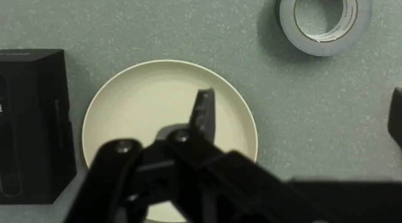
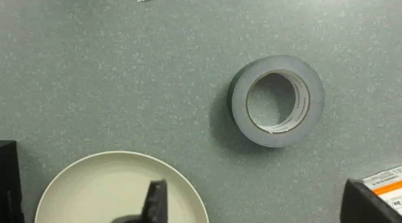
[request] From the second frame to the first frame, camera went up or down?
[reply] down
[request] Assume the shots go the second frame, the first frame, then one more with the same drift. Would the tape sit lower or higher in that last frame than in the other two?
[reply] higher
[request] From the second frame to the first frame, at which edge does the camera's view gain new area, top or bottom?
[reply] bottom
